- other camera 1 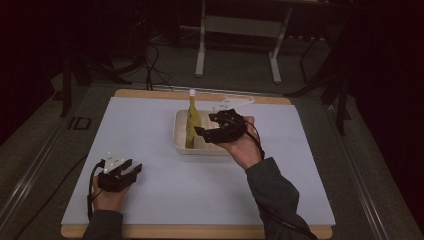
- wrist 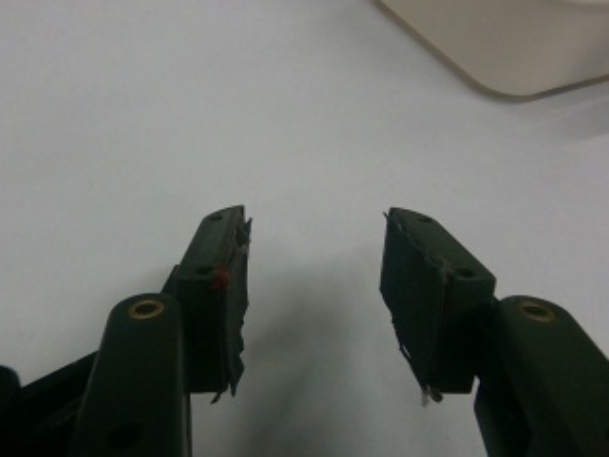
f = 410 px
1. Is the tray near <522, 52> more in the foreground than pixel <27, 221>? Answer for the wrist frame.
No
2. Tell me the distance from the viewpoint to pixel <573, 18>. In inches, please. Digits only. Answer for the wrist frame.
6.5
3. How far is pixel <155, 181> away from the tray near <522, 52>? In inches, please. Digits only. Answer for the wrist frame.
6.6
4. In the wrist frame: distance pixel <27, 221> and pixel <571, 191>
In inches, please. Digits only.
8.1
